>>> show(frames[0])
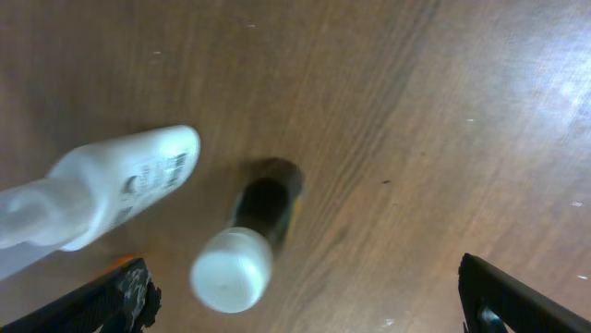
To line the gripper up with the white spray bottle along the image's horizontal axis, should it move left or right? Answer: left
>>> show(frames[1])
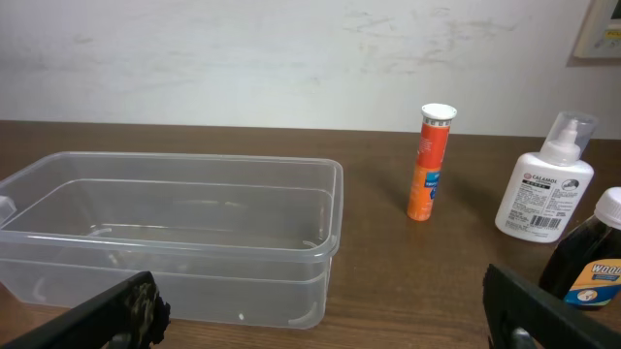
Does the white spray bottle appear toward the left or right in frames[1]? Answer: right
